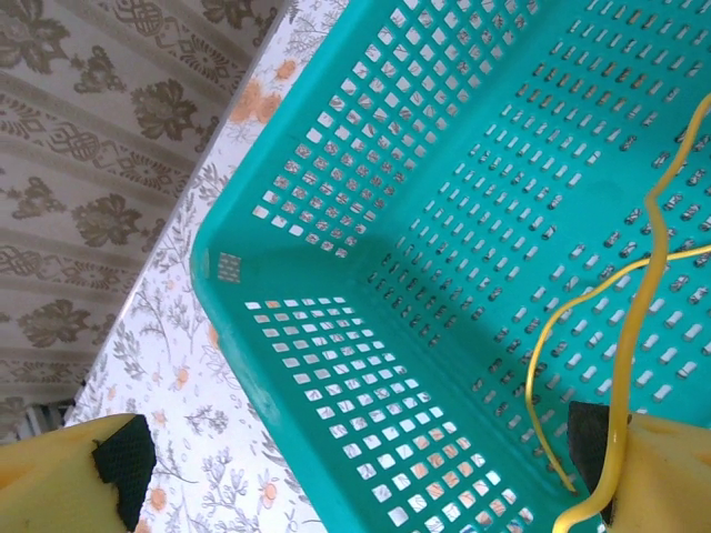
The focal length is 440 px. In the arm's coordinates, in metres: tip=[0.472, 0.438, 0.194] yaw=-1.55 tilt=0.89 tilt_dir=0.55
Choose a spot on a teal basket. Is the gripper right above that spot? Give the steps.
Teal basket: at (448, 178)
Spot straight below the gripper: (530, 409)
Gap right in the image: about -0.031 m
Gap up in the image: about 0.144 m
Image right, in the arm's axes = (cos(yaw), sin(yaw)) = (cos(-1.55), sin(-1.55)) = (0.021, -1.000)
Image up, in the arm's axes = (-sin(yaw), cos(yaw)) = (1.000, 0.021)
Move = gap right * image right + gap up * image up = -0.031 * (0.021, -1.000) + 0.144 * (1.000, 0.021) = (0.143, 0.034) m
New position = tip + move = (0.472, 0.438) + (0.143, 0.034) = (0.615, 0.472) m
Distance to move = sqrt(0.143^2 + 0.034^2) = 0.147 m
Lined up (within 0.02 m)? 0.147 >= 0.02, so no
